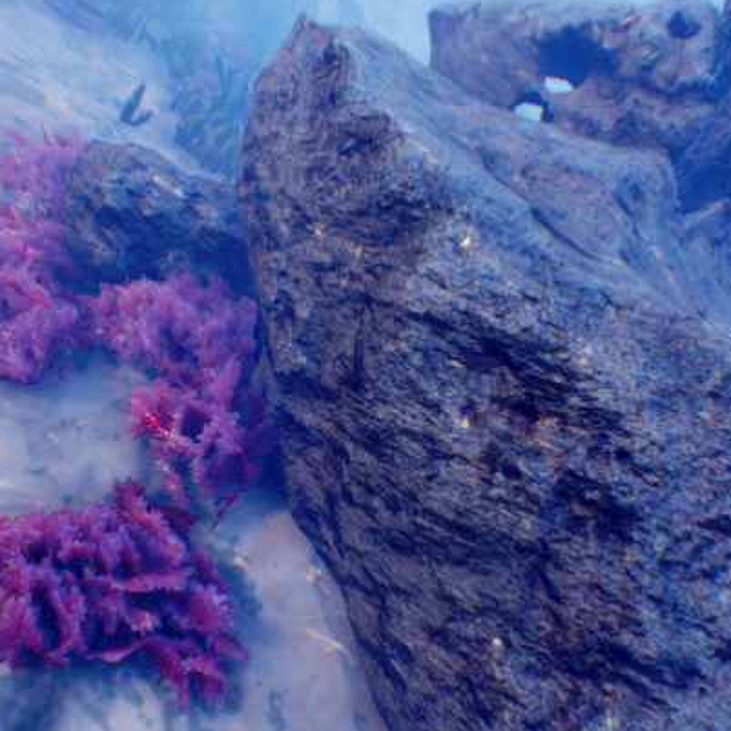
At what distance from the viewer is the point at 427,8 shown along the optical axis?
62.0m

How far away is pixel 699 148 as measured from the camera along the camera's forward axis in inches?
278

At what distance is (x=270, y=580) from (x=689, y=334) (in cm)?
362

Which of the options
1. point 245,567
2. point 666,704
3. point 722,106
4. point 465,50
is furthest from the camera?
point 465,50

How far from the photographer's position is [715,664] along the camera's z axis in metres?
3.38

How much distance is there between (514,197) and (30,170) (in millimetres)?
5684

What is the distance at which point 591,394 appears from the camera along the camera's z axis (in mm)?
3572

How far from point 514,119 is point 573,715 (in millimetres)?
5165

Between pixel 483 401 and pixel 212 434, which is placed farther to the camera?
pixel 212 434

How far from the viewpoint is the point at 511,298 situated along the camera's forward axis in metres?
3.92

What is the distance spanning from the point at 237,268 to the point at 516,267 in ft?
11.5

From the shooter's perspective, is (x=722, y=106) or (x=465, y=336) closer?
(x=465, y=336)

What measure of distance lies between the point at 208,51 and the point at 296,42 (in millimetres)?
9454

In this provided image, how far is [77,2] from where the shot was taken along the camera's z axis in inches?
446

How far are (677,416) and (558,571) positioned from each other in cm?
116

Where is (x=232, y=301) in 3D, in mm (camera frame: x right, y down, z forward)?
(-1483, -675, 6466)

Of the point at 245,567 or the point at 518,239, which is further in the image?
the point at 245,567

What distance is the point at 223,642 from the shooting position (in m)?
3.96

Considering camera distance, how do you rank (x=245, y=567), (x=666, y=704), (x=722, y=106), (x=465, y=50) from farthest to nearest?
(x=465, y=50), (x=722, y=106), (x=245, y=567), (x=666, y=704)

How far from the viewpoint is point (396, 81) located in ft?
17.9

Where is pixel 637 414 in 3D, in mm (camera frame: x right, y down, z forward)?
(1574, 305, 3480)

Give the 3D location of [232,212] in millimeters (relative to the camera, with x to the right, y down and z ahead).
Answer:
(-1434, -1595, 6341)

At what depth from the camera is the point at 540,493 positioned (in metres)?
3.60
